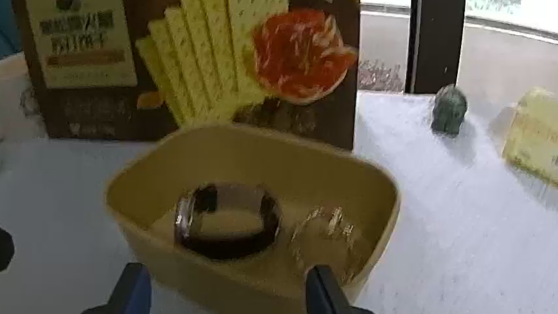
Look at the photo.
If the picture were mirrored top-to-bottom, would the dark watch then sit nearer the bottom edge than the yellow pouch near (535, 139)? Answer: No
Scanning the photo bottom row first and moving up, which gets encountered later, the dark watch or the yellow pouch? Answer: The yellow pouch
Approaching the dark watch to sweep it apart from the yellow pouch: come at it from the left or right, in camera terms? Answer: Right
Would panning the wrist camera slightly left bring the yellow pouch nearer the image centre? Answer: No
